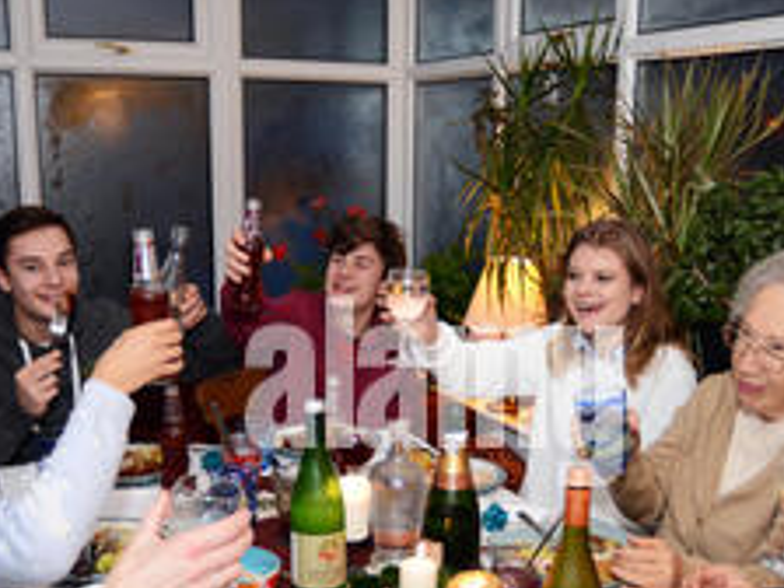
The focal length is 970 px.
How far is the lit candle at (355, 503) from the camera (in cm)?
176.0
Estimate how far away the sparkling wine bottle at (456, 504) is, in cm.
168.7
